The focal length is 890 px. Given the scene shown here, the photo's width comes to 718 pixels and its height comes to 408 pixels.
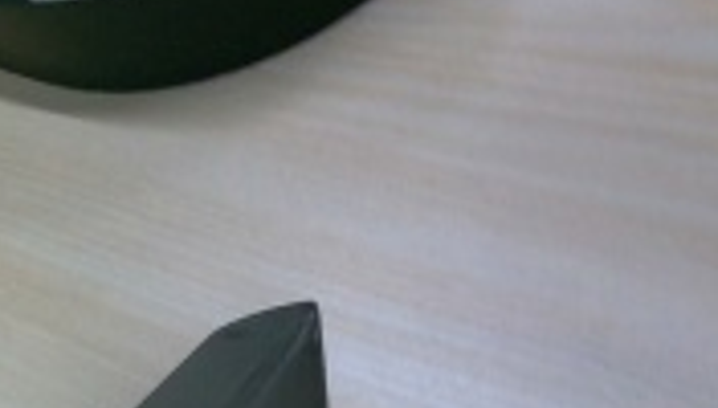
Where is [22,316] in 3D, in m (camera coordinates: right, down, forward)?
(-0.069, 0.024, 0.203)

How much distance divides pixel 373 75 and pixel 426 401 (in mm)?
79

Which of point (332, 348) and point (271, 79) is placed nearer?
point (332, 348)

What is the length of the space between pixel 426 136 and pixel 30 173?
95 millimetres

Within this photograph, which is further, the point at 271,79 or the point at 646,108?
the point at 271,79

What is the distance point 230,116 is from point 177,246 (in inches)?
1.32

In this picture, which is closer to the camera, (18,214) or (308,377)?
(308,377)

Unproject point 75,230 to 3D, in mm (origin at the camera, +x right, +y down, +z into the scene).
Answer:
(-60, 7, 211)

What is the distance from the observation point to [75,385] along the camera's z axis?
188 millimetres

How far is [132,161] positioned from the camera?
0.216 meters

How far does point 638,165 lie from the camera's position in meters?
0.167

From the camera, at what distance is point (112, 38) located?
8.37 inches

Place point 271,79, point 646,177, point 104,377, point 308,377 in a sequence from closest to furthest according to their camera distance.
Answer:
point 308,377 < point 646,177 < point 104,377 < point 271,79

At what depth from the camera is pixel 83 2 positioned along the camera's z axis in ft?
0.670

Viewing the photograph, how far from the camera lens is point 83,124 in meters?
0.229

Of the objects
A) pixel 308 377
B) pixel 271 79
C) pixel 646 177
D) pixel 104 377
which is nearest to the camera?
pixel 308 377

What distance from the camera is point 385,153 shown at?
0.628 feet

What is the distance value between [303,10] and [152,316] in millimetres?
75

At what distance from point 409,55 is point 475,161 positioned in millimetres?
35

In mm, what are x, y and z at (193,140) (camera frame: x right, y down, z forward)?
(-35, -13, 213)

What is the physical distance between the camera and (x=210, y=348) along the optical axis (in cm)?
9.3

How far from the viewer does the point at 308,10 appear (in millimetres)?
212

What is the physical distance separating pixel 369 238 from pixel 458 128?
0.099 ft
